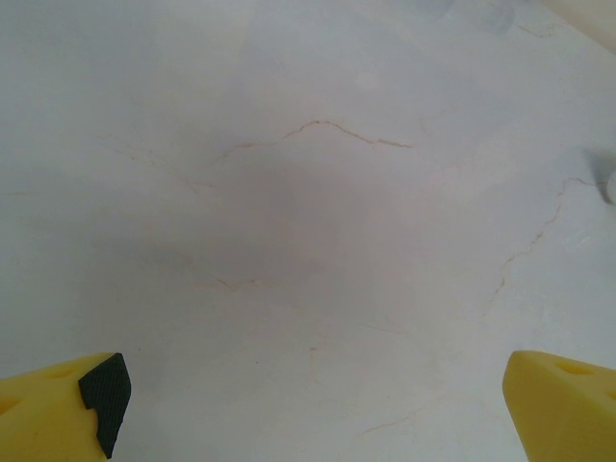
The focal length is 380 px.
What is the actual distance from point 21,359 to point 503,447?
23.0cm

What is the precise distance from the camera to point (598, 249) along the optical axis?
0.304m

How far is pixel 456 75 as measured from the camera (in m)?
0.301

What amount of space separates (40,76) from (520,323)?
292 mm

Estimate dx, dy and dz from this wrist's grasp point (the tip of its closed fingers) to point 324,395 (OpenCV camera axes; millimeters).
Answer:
(6, 40, 78)

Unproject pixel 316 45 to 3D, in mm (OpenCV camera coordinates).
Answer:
(5, -120, 244)

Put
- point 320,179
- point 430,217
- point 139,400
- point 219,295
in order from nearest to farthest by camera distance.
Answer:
point 139,400
point 219,295
point 320,179
point 430,217

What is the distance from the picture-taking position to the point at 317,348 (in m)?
0.177

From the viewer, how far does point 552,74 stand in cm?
37.2

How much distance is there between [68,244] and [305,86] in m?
0.154

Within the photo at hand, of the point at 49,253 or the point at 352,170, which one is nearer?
the point at 49,253

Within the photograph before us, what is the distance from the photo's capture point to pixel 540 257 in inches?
10.61

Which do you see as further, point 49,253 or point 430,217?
point 430,217

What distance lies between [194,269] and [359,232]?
9.1 cm

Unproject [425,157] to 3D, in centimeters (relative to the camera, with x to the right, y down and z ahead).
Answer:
(7.8, -4.9, 25.3)

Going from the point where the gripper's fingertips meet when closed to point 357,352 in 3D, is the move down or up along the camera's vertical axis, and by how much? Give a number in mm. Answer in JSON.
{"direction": "down", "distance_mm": 25}

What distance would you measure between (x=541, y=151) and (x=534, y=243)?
9.5cm

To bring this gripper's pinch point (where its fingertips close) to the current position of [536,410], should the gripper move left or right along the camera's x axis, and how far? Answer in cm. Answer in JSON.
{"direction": "right", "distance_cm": 4.8}

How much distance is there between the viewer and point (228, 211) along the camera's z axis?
0.595ft

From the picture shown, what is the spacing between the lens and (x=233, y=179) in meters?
0.188

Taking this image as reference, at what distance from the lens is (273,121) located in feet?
0.688

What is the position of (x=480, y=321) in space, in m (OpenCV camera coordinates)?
(0.103, 0.055, 0.225)

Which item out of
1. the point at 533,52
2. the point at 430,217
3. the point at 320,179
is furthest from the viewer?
the point at 533,52

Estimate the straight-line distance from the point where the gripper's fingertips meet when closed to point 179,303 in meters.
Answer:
0.086

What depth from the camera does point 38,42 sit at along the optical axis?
17.0cm

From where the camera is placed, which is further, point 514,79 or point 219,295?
point 514,79

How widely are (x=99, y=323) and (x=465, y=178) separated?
9.25 inches
